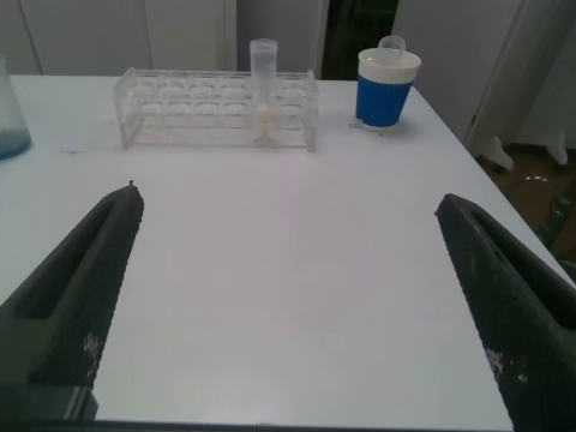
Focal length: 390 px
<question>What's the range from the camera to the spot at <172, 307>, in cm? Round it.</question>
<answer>29 cm</answer>
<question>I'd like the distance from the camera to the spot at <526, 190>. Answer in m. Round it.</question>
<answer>1.70 m</answer>
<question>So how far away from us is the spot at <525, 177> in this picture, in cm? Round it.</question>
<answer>179 cm</answer>
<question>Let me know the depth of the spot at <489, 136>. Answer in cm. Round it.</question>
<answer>177 cm</answer>
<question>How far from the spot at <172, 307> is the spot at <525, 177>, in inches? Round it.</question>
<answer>74 in</answer>
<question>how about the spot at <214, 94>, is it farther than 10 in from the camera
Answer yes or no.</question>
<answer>yes</answer>
